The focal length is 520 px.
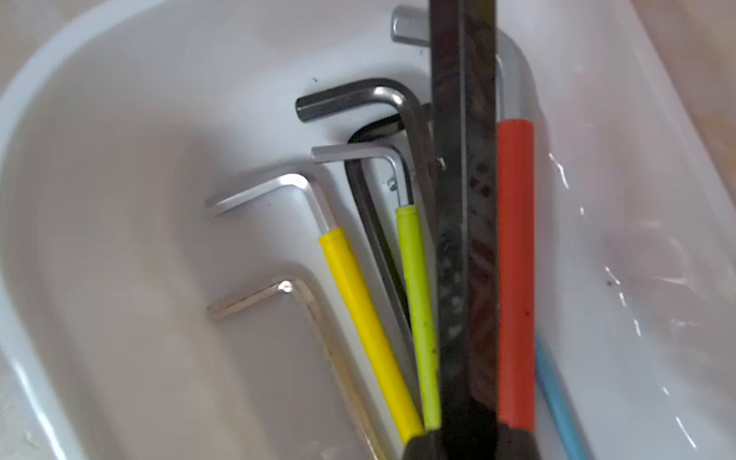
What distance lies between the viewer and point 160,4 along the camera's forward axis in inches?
5.20

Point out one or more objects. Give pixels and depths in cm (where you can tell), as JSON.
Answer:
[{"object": "storage box", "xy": [56, 175]}, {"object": "yellow key", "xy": [361, 318], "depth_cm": 18.4}, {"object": "red key", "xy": [515, 270]}, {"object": "black key", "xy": [461, 45]}]

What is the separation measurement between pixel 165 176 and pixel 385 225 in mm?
75

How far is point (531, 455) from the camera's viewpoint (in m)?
0.079

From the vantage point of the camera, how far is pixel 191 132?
0.610 ft

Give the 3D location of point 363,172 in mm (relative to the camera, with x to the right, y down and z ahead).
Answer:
(0, -21, 196)

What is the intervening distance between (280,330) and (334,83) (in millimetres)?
85

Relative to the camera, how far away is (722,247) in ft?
0.439

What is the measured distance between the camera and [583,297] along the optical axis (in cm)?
19.2

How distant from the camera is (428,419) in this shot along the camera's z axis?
0.600 ft

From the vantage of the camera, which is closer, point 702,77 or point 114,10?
point 114,10

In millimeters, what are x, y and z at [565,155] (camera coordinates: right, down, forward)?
(73, -26, 179)

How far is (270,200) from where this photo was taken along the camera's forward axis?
0.196 m

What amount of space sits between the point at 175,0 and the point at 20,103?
40 mm

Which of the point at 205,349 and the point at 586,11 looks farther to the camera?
the point at 205,349

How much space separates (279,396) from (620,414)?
12.5cm

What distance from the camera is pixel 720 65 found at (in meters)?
0.197
